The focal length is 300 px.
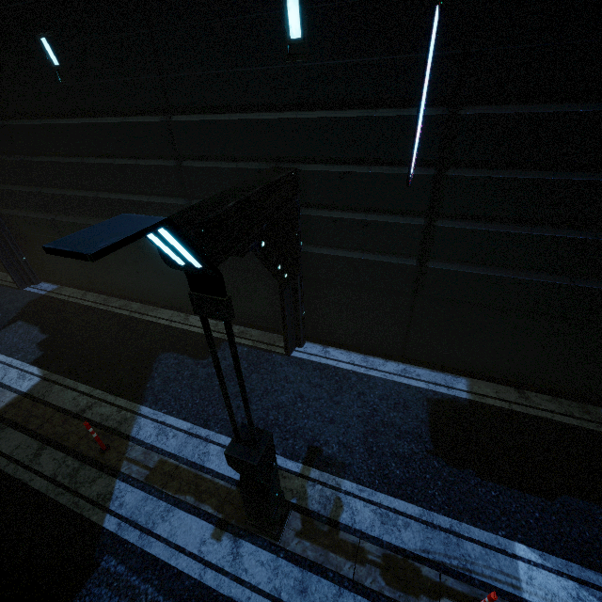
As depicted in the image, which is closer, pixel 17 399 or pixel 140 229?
pixel 140 229

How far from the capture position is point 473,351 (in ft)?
24.6

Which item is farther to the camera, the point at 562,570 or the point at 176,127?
the point at 176,127

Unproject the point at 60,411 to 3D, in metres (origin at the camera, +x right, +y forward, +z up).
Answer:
(-5.98, 7.48, -2.75)

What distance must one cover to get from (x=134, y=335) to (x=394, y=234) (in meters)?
8.52

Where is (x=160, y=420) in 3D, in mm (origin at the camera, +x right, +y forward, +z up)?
(-3325, 7117, -2836)

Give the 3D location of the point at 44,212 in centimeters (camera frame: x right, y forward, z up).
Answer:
(-876, 1028, 304)

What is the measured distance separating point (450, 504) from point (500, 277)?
442 cm

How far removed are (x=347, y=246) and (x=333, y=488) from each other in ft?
16.4

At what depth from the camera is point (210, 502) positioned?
5613mm

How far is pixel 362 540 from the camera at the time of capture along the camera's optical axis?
5.05 m

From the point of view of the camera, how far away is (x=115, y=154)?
314 inches

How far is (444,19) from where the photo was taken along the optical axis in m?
4.56

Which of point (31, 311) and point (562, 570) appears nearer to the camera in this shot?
point (562, 570)

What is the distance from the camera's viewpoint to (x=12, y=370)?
8703mm

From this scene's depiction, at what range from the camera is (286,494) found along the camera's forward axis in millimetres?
5719

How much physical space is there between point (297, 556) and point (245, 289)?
642cm

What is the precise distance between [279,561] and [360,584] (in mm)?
1300

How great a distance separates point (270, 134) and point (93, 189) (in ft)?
21.0

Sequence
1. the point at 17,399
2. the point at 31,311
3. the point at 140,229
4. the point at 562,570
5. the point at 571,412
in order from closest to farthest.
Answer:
the point at 140,229 → the point at 562,570 → the point at 571,412 → the point at 17,399 → the point at 31,311

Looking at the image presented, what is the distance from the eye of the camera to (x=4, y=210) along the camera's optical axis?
1121cm

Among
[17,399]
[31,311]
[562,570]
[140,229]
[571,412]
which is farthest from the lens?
[31,311]

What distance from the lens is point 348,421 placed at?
6891 millimetres
